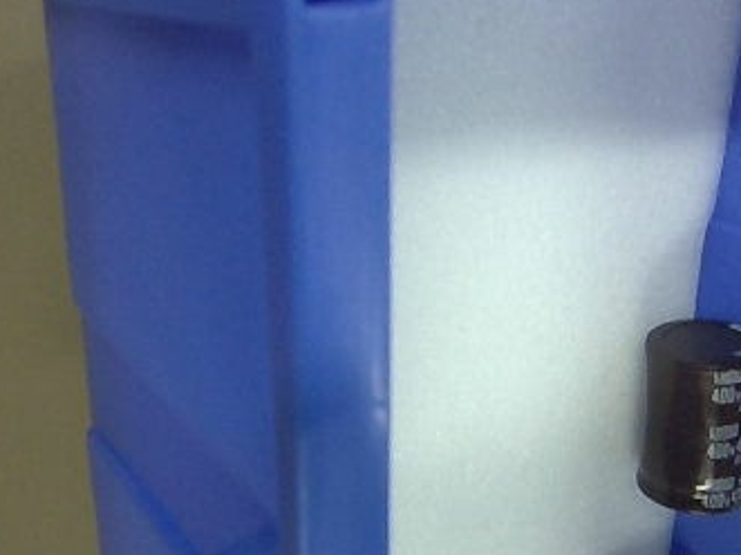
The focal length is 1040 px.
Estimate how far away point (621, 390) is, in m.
0.266
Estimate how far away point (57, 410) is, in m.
0.335
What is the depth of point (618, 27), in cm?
22.9
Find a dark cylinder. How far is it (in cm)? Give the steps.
Position in the image: (704, 415)
Opposite edges: (694, 514), (707, 321)
Apparent size = sqrt((707 - 694)**2 + (514 - 321)**2) = 193 px
Actual size ~ 4.8 cm
Depth = focal length * actual size / apparent size = 1040 * 4.8 / 193 = 25.9 cm
